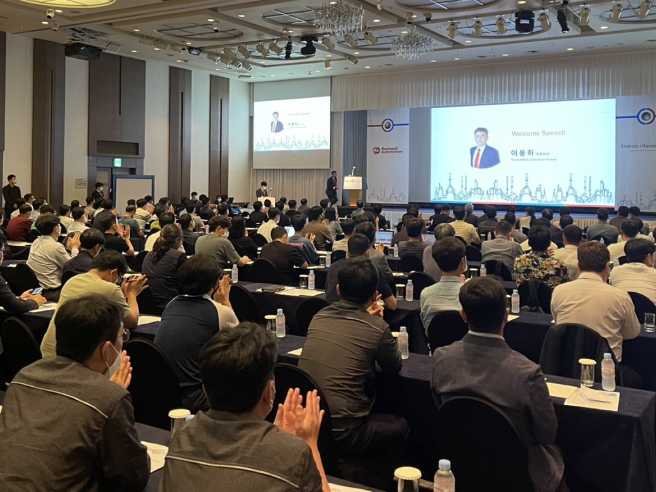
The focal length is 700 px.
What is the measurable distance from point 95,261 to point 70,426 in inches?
94.1

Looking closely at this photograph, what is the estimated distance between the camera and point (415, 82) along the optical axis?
1869 cm

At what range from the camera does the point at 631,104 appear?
16573mm

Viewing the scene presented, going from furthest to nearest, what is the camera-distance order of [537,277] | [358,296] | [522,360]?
1. [537,277]
2. [358,296]
3. [522,360]

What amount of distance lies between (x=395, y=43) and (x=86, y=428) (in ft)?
40.3

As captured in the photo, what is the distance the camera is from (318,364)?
3149 mm

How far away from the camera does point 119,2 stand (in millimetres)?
12597

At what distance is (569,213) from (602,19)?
504 centimetres

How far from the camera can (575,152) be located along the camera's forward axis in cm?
1719

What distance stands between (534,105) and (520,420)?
16.2 meters

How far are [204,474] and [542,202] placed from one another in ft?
55.5

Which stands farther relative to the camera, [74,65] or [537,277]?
[74,65]

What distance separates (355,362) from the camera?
3.11 m

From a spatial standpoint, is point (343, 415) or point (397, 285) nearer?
point (343, 415)

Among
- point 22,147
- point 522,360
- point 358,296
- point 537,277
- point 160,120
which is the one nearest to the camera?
point 522,360

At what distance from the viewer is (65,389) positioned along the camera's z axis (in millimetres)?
1946

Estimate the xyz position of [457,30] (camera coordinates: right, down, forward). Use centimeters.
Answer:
(263, -438, 1435)

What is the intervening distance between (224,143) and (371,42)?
8.01 metres

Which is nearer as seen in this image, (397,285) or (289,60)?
(397,285)

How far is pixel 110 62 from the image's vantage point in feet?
58.0

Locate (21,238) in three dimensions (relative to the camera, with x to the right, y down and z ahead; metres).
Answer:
(-4.13, -0.10, 9.37)

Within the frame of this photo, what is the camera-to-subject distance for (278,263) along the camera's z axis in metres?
7.25

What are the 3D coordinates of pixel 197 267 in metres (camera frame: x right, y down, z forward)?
(-0.66, 0.11, 3.54)
